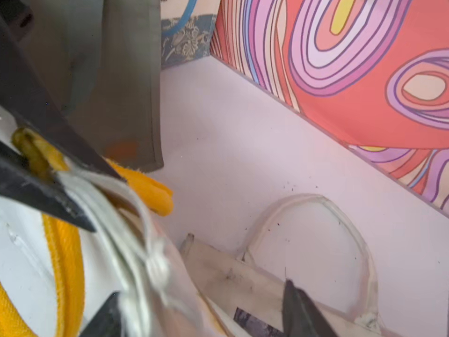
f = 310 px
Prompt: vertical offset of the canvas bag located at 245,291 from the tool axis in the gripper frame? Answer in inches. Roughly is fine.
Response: It's 12 in down in the gripper's frame.

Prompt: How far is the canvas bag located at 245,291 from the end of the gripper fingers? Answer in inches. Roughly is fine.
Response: It measures 16 in.

